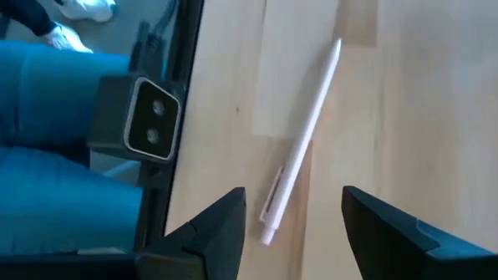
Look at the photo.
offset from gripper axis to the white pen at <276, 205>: 8 mm to the left, 39 mm down.
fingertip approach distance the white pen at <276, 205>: 57 mm.
